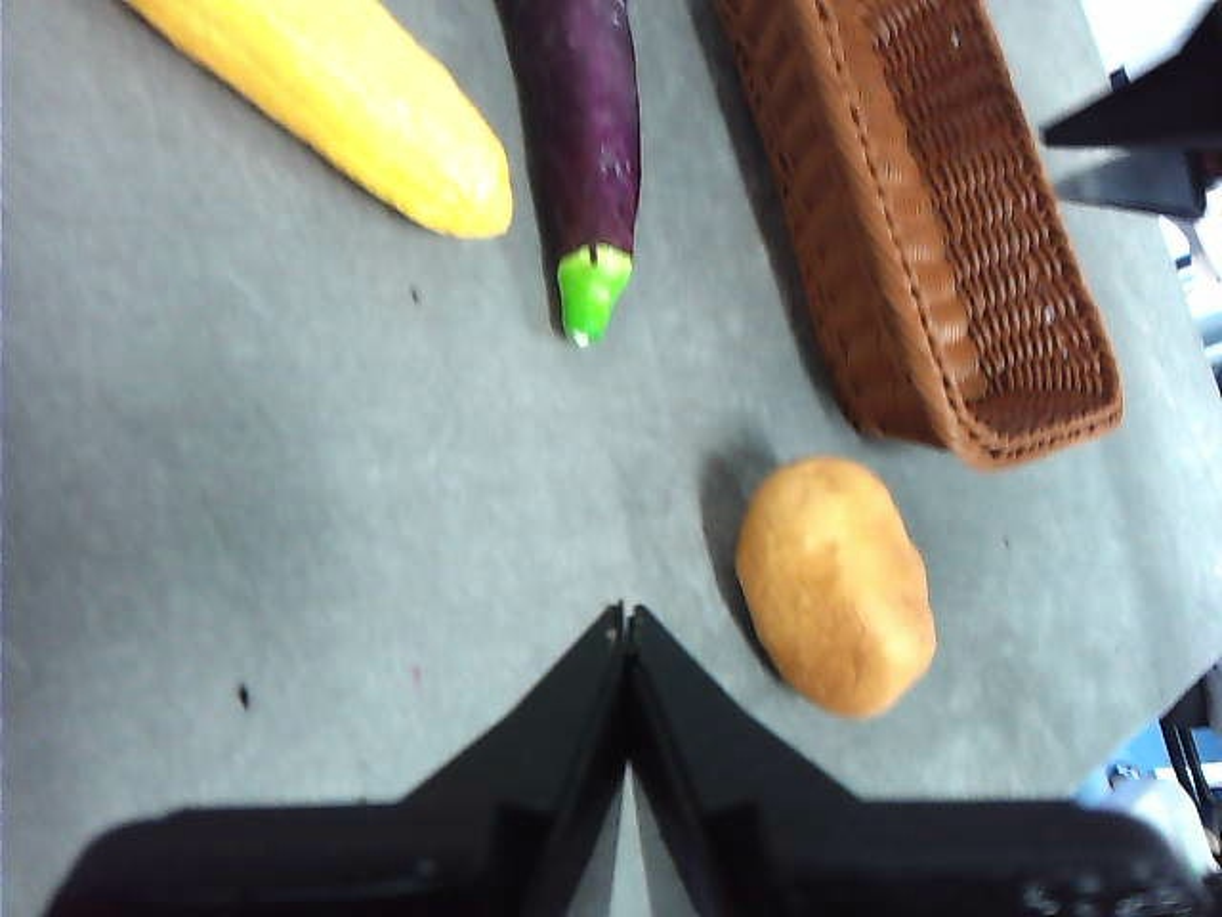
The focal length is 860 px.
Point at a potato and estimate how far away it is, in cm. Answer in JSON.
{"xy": [835, 587], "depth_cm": 27.7}
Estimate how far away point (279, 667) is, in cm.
20.3
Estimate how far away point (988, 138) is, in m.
0.462
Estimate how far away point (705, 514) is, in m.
0.313
